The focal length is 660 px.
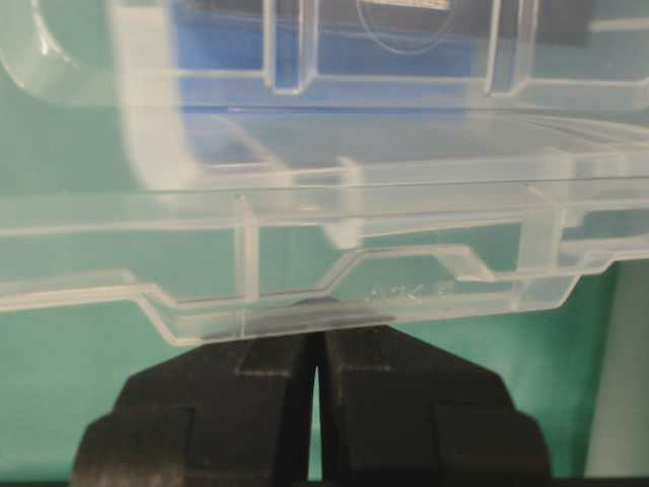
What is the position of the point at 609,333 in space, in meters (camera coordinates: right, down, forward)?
(0.193, 0.054, 0.439)

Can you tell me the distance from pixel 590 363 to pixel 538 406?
45 millimetres

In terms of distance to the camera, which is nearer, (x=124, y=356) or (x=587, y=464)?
(x=124, y=356)

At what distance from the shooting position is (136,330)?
0.361 meters

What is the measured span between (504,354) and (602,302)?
75mm

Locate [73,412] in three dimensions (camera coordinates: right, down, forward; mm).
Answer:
(-137, 89, 365)

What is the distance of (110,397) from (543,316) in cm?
27.0

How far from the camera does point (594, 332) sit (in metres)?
0.437

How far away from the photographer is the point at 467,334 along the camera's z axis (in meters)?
0.412

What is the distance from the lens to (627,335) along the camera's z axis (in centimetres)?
43.1

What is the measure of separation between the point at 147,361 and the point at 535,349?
245 millimetres

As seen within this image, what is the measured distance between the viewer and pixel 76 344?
0.356 m

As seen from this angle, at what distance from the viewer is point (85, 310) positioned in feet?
1.159

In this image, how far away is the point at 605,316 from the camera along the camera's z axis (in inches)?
17.12

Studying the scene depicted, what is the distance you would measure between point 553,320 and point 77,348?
29.2 cm

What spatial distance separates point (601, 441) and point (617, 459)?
0.020 m

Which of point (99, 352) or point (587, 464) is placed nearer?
point (99, 352)

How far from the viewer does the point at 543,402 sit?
0.441 m

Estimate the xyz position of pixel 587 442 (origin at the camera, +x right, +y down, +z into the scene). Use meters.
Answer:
(0.187, 0.133, 0.460)

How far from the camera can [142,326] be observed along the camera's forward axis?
0.360 m
